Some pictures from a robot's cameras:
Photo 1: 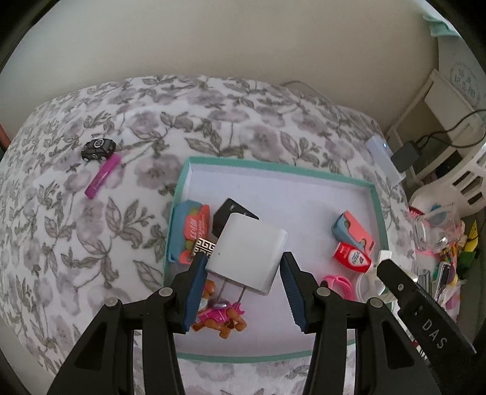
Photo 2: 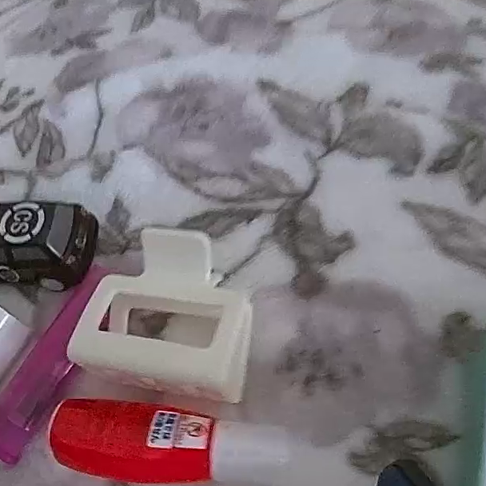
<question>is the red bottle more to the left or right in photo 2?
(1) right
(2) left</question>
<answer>2</answer>
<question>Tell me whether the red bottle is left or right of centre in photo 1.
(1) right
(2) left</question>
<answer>1</answer>
